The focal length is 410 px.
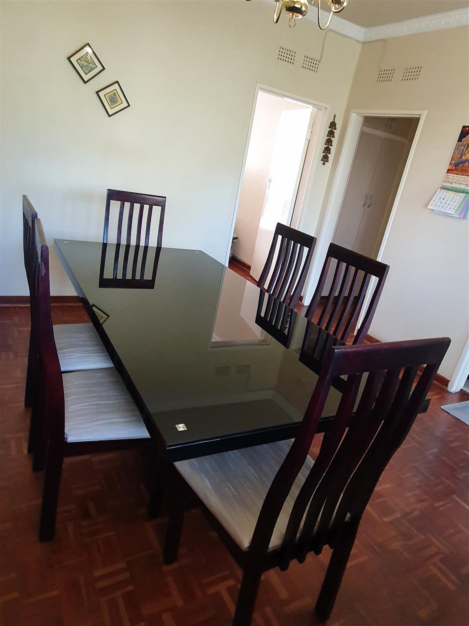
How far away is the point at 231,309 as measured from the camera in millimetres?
1894

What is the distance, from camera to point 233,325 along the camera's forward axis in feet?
5.61

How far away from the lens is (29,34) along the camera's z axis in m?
2.71

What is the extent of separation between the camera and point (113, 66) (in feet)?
9.85

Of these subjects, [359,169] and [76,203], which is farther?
[359,169]

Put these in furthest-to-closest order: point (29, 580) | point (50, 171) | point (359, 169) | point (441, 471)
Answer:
point (359, 169), point (50, 171), point (441, 471), point (29, 580)

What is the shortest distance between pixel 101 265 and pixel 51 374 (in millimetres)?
944

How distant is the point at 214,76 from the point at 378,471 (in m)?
3.28

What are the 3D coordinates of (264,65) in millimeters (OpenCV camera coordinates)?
(250, -2098, 3516)

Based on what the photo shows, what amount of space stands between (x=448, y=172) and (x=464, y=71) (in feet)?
2.41

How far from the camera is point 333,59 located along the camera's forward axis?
12.6ft

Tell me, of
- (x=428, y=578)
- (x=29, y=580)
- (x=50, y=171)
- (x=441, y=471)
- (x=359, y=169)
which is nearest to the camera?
(x=29, y=580)

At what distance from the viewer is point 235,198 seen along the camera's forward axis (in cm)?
381

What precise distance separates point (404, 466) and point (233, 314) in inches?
50.5

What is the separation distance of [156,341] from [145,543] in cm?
75

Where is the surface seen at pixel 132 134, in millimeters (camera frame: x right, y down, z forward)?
(-797, -1389, 3225)

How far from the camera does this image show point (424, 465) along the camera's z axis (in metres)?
2.26

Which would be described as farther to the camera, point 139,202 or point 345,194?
point 345,194

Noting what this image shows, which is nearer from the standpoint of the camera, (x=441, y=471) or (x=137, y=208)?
(x=441, y=471)

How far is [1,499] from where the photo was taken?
5.16 ft

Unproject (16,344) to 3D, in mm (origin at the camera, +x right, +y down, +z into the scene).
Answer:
(-1391, 204, 2645)

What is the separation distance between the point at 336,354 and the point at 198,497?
695 millimetres

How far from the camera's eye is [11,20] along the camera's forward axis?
2635mm
